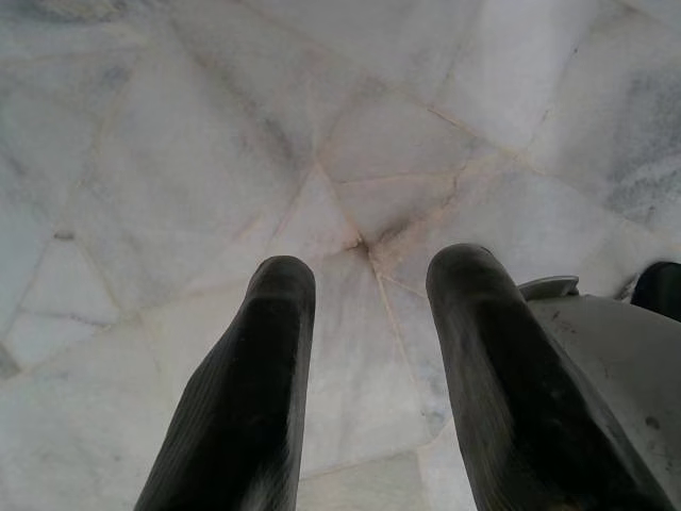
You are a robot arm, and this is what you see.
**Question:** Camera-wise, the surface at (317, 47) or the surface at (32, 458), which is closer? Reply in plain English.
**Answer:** the surface at (317, 47)

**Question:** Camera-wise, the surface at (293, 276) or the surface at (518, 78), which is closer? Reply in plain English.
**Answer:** the surface at (293, 276)

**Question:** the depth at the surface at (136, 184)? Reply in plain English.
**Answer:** The camera is 648 millimeters from the surface at (136, 184).

